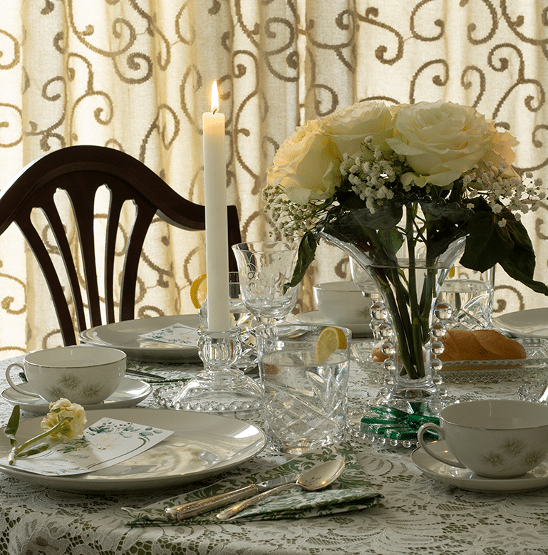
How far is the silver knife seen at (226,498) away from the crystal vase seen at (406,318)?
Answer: 32.5 centimetres.
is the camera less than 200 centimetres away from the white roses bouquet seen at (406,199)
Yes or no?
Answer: Yes.
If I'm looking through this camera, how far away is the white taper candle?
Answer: 118.7 centimetres.
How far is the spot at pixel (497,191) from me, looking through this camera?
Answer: 111.9 centimetres.
